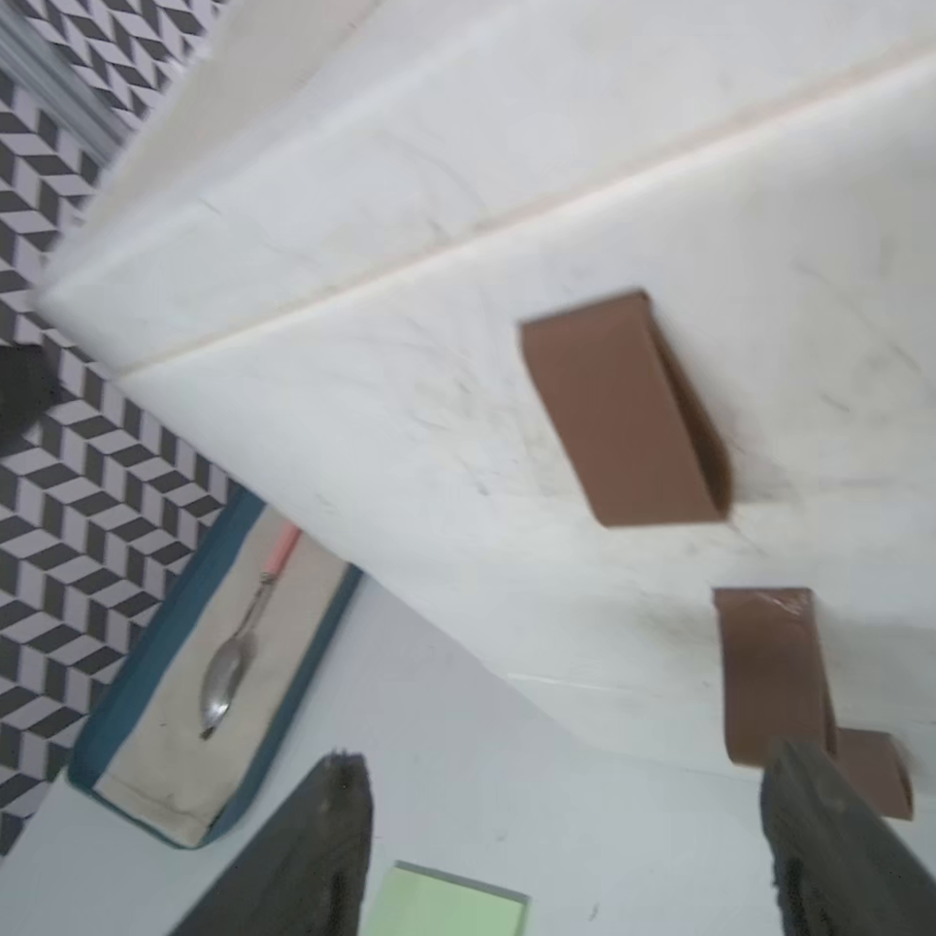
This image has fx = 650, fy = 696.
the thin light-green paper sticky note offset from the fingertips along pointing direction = 0.084 metres
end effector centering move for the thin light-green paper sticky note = left 0.033 metres, down 0.207 metres
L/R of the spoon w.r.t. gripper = left
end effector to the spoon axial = 0.229 metres
